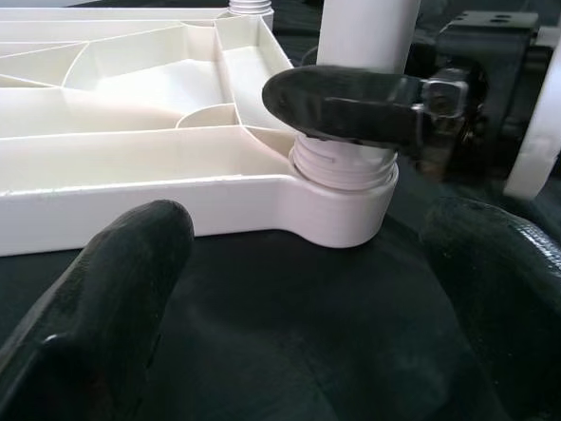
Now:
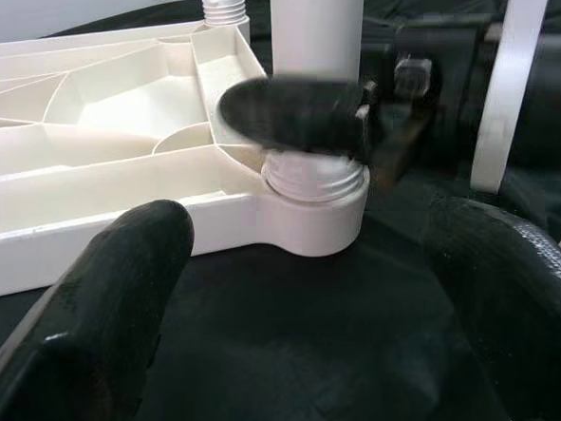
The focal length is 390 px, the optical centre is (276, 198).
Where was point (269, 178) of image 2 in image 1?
[297, 162]
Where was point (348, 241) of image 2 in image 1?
[372, 234]
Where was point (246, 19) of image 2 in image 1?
[271, 11]
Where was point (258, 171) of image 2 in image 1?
[285, 155]
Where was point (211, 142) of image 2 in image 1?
[236, 122]
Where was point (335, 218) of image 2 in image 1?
[363, 208]
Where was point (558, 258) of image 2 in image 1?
on the gripper
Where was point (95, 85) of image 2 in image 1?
[114, 58]
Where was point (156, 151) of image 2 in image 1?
[179, 126]
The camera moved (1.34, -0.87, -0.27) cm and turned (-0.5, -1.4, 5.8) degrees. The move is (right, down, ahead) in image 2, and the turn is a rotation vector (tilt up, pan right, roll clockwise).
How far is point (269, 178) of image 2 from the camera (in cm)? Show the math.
Same point in image 1: (297, 162)
Lens distortion: small
Corrected for the turn = (297, 162) rotated by (0.5, 1.4, -5.8) degrees = (303, 156)
Disparity in x = 303 - 269 = 34 px
Pixels from centre = 303 - 276 = 27 px
Depth = (focal length * move right - pixels from centre * move ahead) / disparity = (390 * 1.34 - 27 * (-0.27)) / 34 = (522.6 - (-7.29)) / 34 = 529.89 / 34 = 15.6 cm
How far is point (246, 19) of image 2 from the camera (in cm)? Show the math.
Same point in image 1: (271, 11)
Lens distortion: small
Corrected for the turn = (271, 11) rotated by (0.5, 1.4, -5.8) degrees = (261, 8)
Disparity in x = 261 - 246 = 15 px
Pixels from centre = 261 - 276 = -15 px
Depth = (focal length * move right - pixels from centre * move ahead) / disparity = (390 * 1.34 - (-15) * (-0.27)) / 15 = (522.6 - 4.05) / 15 = 518.55 / 15 = 34.6 cm
